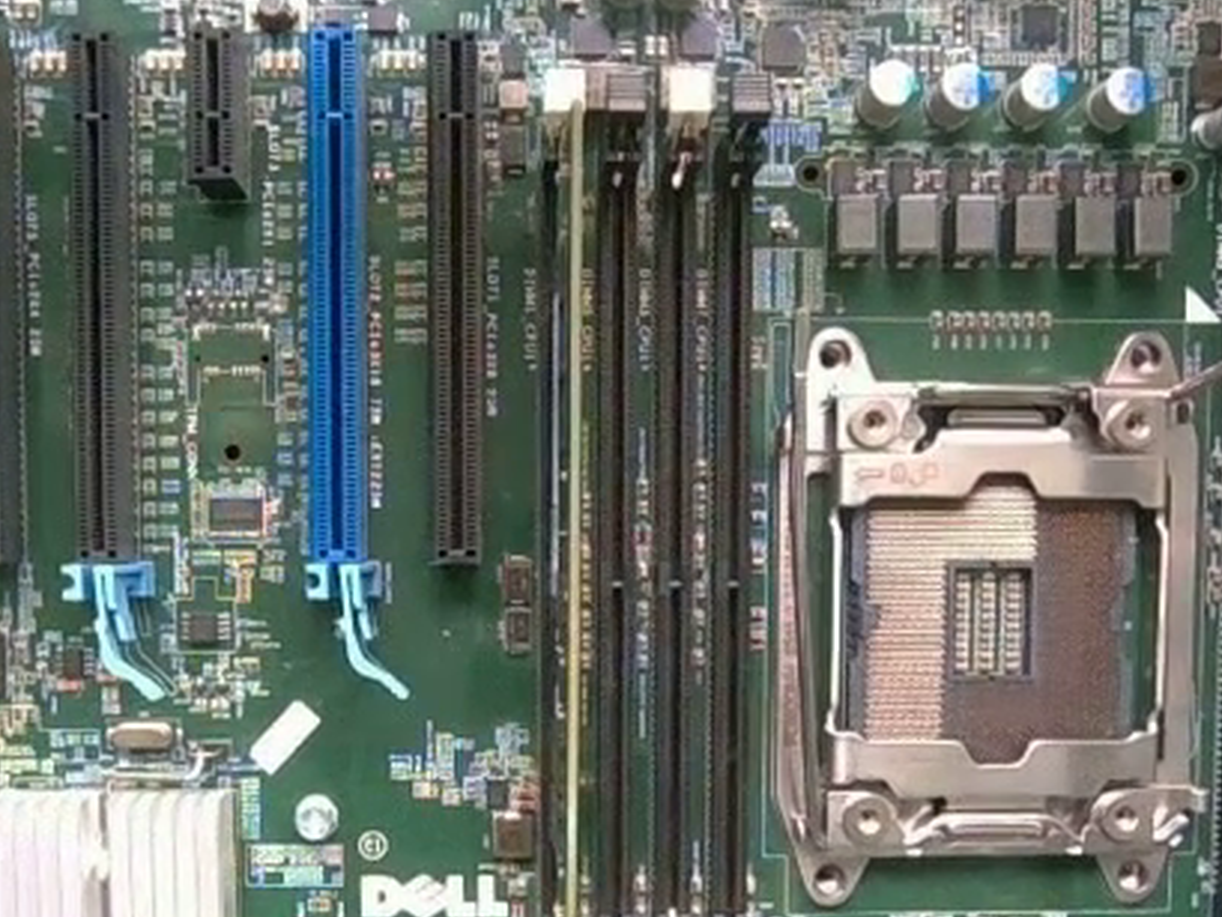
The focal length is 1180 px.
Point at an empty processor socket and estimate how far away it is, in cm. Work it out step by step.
Position in the image: (1008, 607)
Edges: (778, 615), (1196, 615)
Apparent size = 1196 - 778 = 418 px
True size ≈ 7.8 cm
Depth = focal length × true size / apparent size = 1180 × 7.8 / 418 = 22.0 cm
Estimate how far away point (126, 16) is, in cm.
21.0
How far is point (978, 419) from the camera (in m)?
0.211
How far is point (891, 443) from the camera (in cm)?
21.2
